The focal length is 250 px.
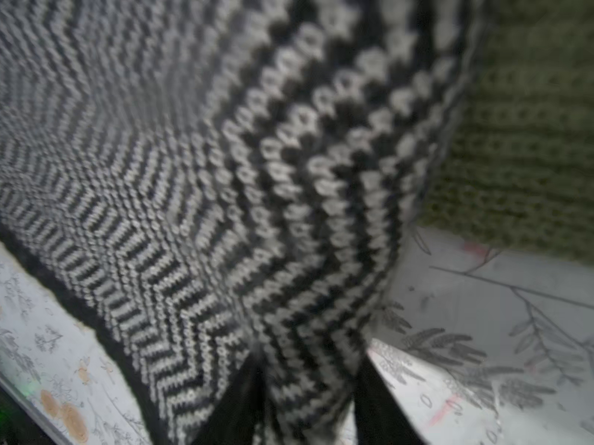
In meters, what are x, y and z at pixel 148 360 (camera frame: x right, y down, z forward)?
(-0.078, 0.068, 0.134)

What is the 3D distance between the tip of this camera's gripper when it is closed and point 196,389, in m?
0.062

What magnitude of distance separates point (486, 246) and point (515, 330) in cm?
3.0

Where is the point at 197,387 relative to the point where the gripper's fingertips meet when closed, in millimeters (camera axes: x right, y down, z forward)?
(-51, 22, 24)

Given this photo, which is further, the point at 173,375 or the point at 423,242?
the point at 173,375

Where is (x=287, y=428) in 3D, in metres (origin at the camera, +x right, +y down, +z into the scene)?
(-0.002, 0.047, 0.061)

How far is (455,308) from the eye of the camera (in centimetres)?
9.3

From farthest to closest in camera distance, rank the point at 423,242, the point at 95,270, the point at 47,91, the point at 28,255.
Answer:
the point at 28,255 > the point at 95,270 > the point at 47,91 > the point at 423,242

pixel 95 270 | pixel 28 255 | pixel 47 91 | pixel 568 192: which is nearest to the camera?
pixel 568 192

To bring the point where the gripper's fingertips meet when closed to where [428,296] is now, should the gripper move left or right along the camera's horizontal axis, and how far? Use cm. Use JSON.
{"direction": "right", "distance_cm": 4.7}

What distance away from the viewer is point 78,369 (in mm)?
224

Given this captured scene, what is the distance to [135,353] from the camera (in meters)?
0.137

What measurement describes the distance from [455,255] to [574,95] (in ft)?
0.170

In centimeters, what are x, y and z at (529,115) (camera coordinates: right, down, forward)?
(6.2, -2.7, 6.4)

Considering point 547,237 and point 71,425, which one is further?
point 71,425

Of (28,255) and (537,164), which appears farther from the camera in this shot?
(28,255)

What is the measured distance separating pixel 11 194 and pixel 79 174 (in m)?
0.075

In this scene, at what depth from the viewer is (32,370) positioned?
26.3 cm

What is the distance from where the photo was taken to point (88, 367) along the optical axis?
0.215 meters

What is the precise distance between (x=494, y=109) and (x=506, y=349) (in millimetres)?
79

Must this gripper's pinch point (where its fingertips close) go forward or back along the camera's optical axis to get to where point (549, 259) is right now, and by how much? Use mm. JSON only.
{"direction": "back", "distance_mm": 17}

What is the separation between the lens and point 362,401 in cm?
7.0

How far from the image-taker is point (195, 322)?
11.8 cm

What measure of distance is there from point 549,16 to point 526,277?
7.0cm

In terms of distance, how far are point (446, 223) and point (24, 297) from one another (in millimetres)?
347

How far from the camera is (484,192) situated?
3.03 inches

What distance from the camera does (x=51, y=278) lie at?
16.0cm
